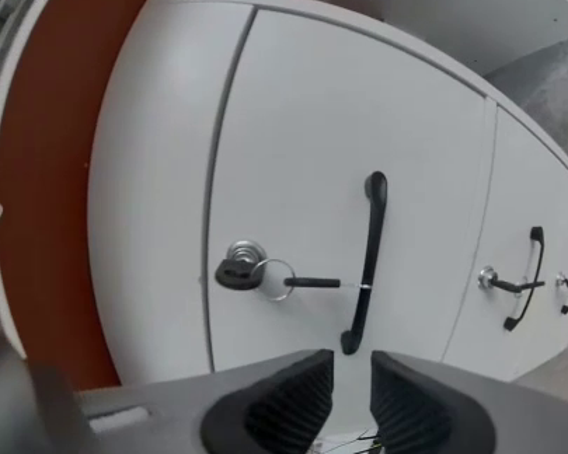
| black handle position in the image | 366,259 |
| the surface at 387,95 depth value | 4 in. |
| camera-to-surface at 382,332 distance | 5 in. |
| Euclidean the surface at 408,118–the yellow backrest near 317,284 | Not in this picture. |
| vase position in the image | Vase not found. |
